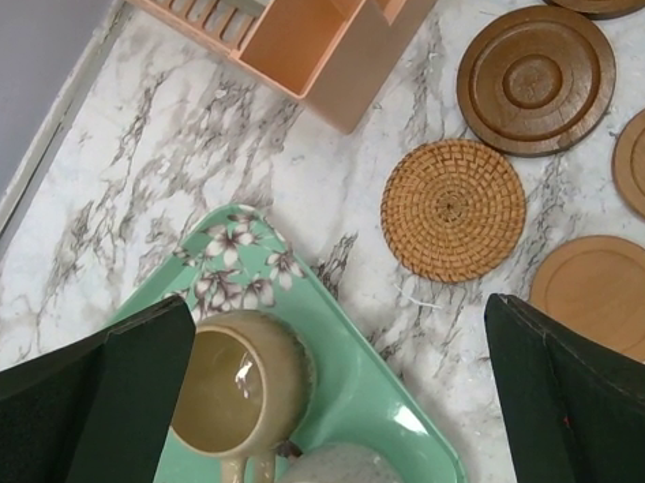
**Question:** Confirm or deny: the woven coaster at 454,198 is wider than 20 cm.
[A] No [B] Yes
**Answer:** [A]

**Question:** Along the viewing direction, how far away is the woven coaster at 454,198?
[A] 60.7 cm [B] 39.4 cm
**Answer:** [B]

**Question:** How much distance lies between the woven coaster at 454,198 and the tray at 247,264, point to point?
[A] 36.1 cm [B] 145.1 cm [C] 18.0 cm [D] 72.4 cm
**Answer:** [C]

